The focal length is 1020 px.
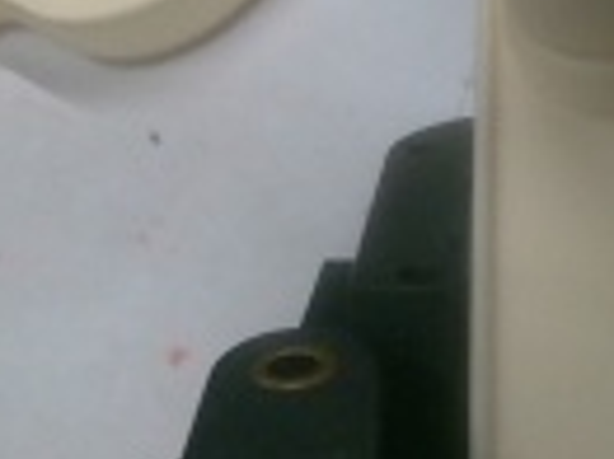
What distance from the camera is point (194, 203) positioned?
0.235 m

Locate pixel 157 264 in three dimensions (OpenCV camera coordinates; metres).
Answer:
(-0.030, 0.007, 0.229)

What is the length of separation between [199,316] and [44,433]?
0.036 meters

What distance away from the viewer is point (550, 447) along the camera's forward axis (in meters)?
0.073

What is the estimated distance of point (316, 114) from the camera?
0.238 m

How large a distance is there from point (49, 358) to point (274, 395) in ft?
0.527

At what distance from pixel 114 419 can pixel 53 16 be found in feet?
0.355

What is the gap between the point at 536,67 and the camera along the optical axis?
90 millimetres

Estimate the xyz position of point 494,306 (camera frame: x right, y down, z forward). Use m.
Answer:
(0.015, 0.006, 0.080)

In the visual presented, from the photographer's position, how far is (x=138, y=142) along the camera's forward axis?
25.4cm

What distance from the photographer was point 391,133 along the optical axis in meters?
0.226

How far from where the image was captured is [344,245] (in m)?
0.212

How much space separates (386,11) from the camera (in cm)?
25.0

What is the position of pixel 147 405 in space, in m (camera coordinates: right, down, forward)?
(-0.029, 0.034, 0.208)

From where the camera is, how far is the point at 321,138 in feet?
0.762
